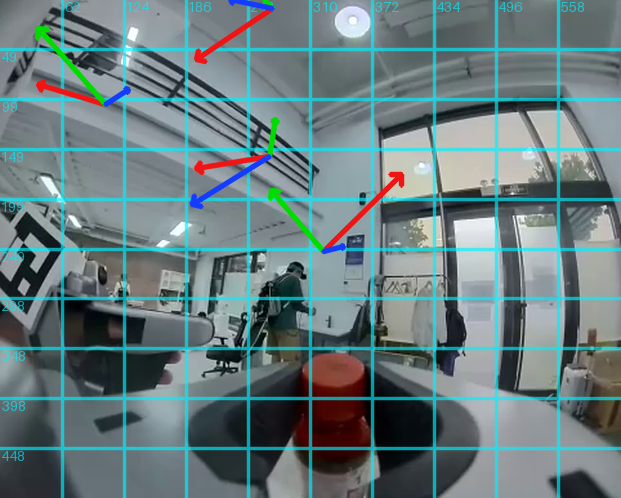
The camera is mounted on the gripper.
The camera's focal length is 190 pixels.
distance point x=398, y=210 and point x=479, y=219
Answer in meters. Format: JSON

{"estimate_m": 1.20}

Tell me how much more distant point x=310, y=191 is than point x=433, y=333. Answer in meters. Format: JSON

{"estimate_m": 1.99}

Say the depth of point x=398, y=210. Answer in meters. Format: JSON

{"estimate_m": 2.83}

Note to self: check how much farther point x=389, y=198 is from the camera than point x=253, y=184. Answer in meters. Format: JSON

{"estimate_m": 0.54}

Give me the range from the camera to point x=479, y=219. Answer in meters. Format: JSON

{"estimate_m": 2.07}

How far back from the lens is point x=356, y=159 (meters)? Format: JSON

{"estimate_m": 3.36}

